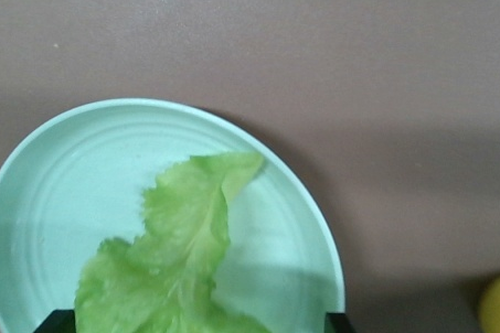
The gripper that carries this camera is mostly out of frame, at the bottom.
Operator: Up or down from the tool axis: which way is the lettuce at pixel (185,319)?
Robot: It's down.
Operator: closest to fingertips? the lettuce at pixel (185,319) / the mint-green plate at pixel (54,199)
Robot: The lettuce is the closer one.
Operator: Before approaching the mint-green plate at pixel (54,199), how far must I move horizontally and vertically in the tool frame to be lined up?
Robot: It's 0.089 m left and 0.032 m up.
